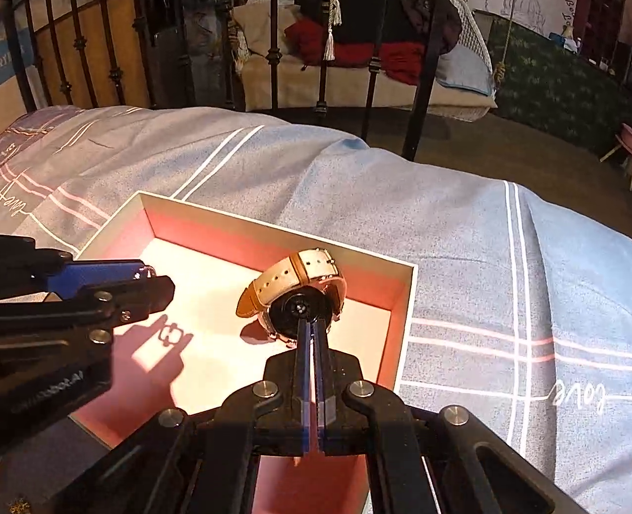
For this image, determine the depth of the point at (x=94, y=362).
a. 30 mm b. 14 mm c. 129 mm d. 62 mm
d. 62 mm
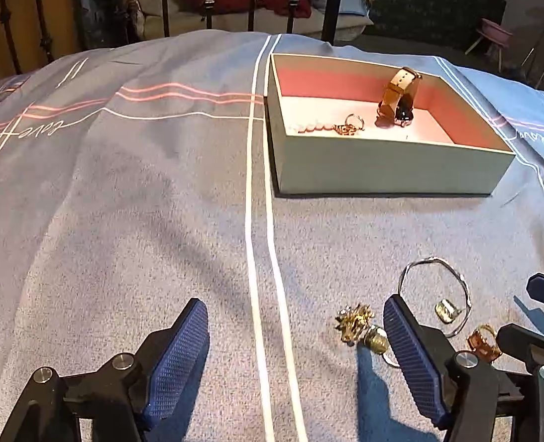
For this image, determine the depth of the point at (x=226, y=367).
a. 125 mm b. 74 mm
a. 125 mm
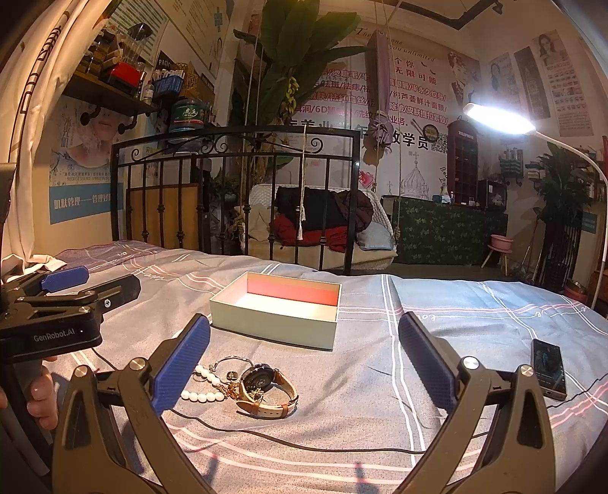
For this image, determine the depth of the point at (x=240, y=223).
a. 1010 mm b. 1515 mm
b. 1515 mm
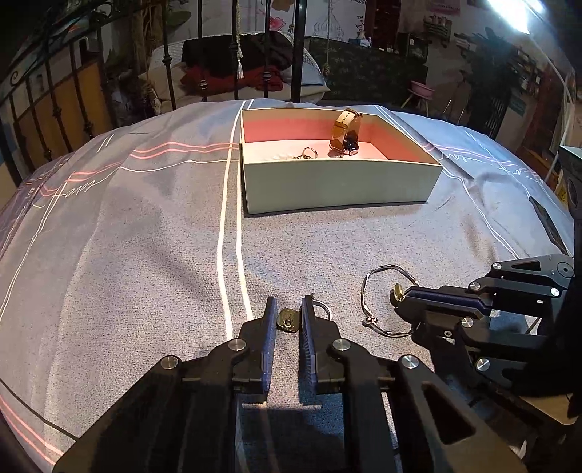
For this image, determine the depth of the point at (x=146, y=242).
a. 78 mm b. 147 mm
b. 147 mm
